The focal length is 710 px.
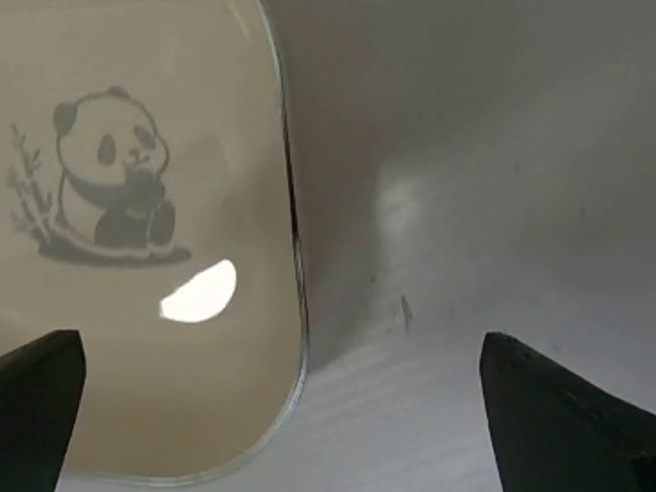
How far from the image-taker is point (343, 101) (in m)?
0.17

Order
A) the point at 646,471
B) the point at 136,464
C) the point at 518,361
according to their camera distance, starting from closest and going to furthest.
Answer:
the point at 646,471
the point at 518,361
the point at 136,464

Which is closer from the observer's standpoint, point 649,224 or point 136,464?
point 649,224

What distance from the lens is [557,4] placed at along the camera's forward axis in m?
0.15

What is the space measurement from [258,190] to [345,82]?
0.116 ft

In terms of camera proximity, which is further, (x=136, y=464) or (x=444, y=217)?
(x=136, y=464)

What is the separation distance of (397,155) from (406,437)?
7.7 centimetres

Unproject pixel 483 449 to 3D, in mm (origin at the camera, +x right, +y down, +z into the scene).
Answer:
(41, 54, 187)

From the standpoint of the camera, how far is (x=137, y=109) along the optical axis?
0.18 meters

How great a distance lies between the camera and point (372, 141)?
17.2 cm

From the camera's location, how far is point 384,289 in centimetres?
18.2

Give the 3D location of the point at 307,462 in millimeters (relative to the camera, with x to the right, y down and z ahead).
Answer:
(-6, 63, 203)

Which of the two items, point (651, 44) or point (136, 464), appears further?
point (136, 464)

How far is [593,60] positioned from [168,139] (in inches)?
4.11

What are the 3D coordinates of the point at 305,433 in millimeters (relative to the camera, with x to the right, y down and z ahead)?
(-6, 53, 201)

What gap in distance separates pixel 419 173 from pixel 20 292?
0.13 meters

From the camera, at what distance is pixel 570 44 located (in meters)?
0.15

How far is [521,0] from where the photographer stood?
15.5cm

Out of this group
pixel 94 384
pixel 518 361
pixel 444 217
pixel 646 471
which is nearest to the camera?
pixel 646 471

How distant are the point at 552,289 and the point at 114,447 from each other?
0.424 ft

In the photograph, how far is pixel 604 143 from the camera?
158 millimetres

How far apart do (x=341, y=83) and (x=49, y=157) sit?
87mm

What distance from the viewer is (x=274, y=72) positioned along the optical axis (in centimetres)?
17.3
